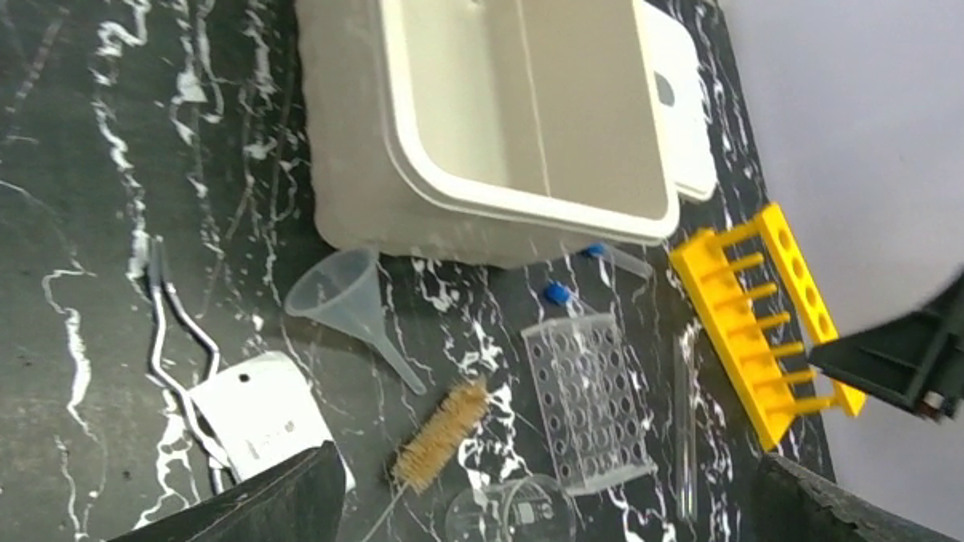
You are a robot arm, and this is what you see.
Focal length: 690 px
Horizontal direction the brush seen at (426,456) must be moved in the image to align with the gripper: right.
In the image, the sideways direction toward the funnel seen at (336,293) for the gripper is left.
